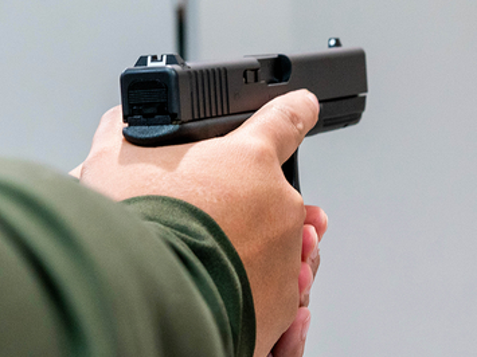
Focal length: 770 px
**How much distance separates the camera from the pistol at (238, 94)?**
~0.480 meters.

